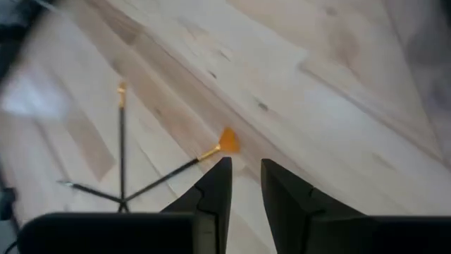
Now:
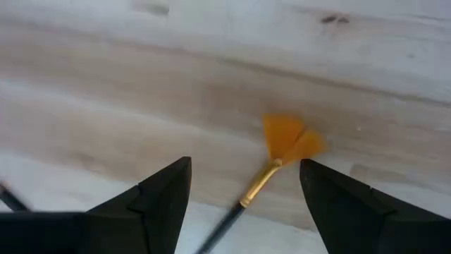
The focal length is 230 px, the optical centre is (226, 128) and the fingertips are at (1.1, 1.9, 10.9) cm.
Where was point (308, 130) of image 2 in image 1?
[236, 140]
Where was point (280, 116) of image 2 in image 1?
[229, 130]
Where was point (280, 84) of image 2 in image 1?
[235, 118]
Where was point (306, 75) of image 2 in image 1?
[246, 120]
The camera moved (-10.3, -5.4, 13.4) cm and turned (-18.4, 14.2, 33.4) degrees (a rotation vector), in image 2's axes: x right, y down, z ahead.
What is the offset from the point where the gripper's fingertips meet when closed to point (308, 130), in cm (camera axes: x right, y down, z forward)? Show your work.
In image 1: (236, 140)
Lens distortion: small
Corrected for the turn = (236, 140) rotated by (18.4, -14.2, -33.4) degrees = (164, 77)
Shift in x = 164 − 308 = -144 px
Pixels from centre = 164 − 226 = -62 px
Depth = (focal length × move right − pixels from centre × move ahead) ÷ shift = (230 × (-10.3) − (-62) × 13.4) ÷ (-144) = (-2369 − (-830.8)) ÷ (-144) = -1538.2 ÷ (-144) = 10.7 cm
Right of the camera = (x − centre x) × depth ÷ focal length = (308 − 226) × 10.7 ÷ 230 = 3.8 cm
Down from the camera = (y − centre y) × depth ÷ focal length = (130 − 128) × 10.7 ÷ 230 = 0.1 cm
Offset = (right, down, depth) − fingertips = (3.8, 0.1, 10.7) − (1.1, 1.9, 10.9) = (2.7, -1.8, -0.2) cm
Between the fingers? maybe
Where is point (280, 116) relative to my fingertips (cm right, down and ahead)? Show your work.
In image 1: (229, 130)
Lens distortion: small
Corrected for the turn = (229, 130) rotated by (18.4, -14.2, -33.4) degrees = (151, 72)
Shift in x = 151 − 280 = -129 px
Pixels from centre = 151 − 226 = -75 px
Depth = (focal length × move right − pixels from centre × move ahead) ÷ shift = (230 × (-10.3) − (-75) × 13.4) ÷ (-129) = (-2369 − (-1005)) ÷ (-129) = -1364 ÷ (-129) = 10.6 cm
Right of the camera = (x − centre x) × depth ÷ focal length = (280 − 226) × 10.6 ÷ 230 = 2.5 cm
Down from the camera = (y − centre y) × depth ÷ focal length = (116 − 128) × 10.6 ÷ 230 = -0.6 cm
Offset = (right, down, depth) − fingertips = (2.5, -0.6, 10.6) − (1.1, 1.9, 10.9) = (1.4, -2.5, -0.3) cm
Between the fingers? no
